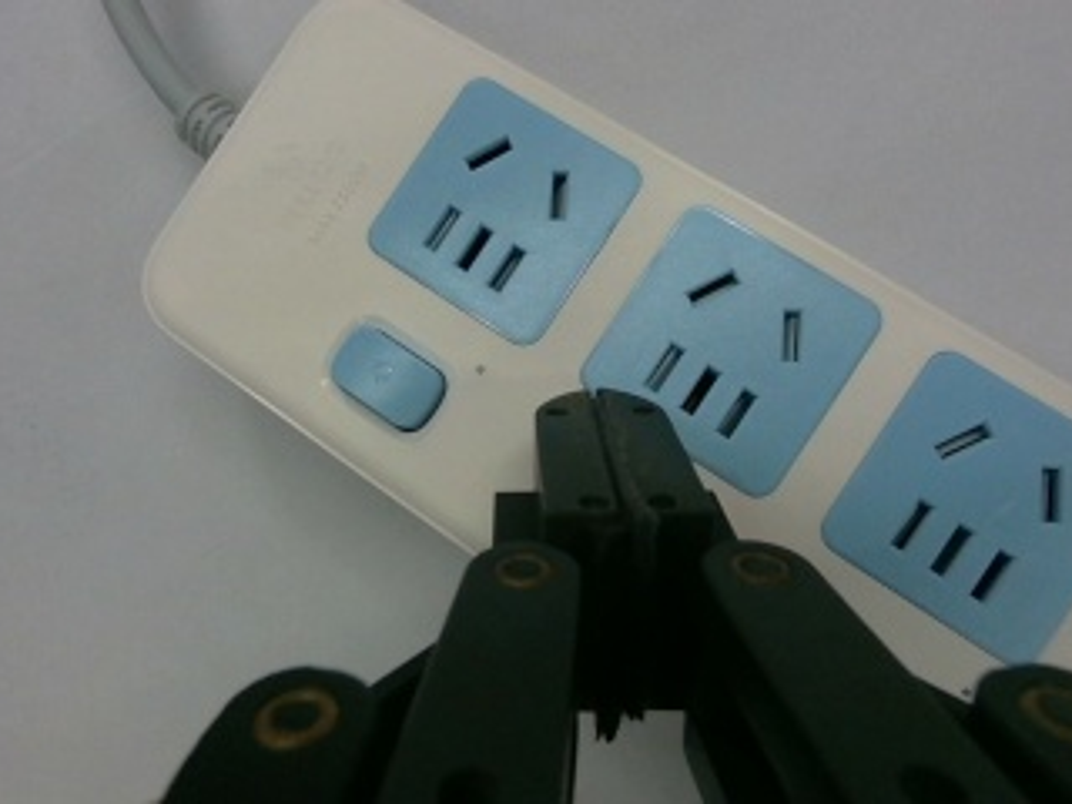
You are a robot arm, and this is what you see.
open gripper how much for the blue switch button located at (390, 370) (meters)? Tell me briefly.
Looks like 0.011 m.
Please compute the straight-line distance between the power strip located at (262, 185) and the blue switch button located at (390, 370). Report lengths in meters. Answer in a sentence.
They're about 0.040 m apart.
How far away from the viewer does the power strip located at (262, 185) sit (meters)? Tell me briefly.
0.124 m.
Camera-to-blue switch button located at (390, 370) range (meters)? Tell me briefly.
Roughly 0.116 m from the viewpoint.
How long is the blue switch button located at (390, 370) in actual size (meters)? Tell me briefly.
About 0.018 m.
